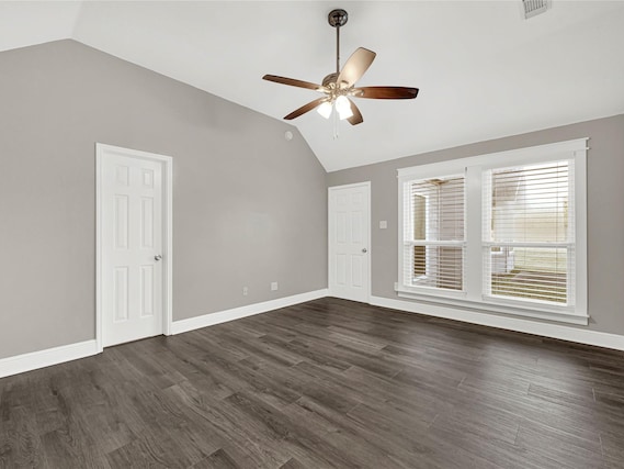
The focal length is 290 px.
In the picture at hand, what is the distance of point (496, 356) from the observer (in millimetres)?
2981

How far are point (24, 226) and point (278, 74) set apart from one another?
3.00 m

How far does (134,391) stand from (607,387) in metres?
3.80

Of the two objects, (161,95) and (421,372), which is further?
(161,95)

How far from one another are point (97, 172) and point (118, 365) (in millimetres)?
1956

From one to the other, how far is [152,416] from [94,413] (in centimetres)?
43

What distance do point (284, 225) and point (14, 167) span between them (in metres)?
3.31

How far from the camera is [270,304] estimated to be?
15.6 feet

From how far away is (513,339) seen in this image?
135 inches

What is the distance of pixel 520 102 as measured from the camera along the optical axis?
11.2ft

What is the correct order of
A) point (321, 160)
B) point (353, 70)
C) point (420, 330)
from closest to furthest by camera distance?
1. point (353, 70)
2. point (420, 330)
3. point (321, 160)

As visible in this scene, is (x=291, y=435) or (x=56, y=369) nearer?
(x=291, y=435)

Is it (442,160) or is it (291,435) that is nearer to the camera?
(291,435)

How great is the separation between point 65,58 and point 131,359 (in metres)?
3.04

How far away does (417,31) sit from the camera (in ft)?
9.09

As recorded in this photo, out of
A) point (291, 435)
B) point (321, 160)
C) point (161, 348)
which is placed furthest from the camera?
point (321, 160)

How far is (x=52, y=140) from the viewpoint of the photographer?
2817 mm

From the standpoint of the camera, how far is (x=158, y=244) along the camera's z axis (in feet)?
11.9

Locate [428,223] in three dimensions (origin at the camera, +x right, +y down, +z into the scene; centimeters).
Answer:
(185, -17, 469)

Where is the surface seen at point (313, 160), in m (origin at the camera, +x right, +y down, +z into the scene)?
(0.02, -1.40, 5.61)

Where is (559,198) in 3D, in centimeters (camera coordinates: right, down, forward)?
(295, -43, 351)

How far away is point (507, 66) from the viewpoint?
3069 mm

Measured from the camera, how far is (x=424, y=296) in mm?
4594
